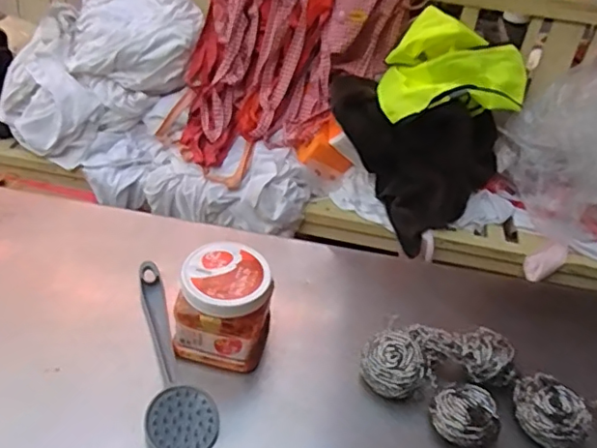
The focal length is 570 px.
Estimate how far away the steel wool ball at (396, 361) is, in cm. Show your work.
Edges: (392, 329), (392, 401)
Actual span ≈ 7.3 cm
Apparent span = 401 - 329 = 72 px
Depth = focal length × actual span / apparent span = 570 × 7.3 / 72 = 57.8 cm
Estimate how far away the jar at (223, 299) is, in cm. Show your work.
Edges: (224, 241), (224, 371)
Actual span ≈ 13.5 cm
Apparent span = 371 - 241 = 130 px
Depth = focal length × actual span / apparent span = 570 × 13.5 / 130 = 59.2 cm
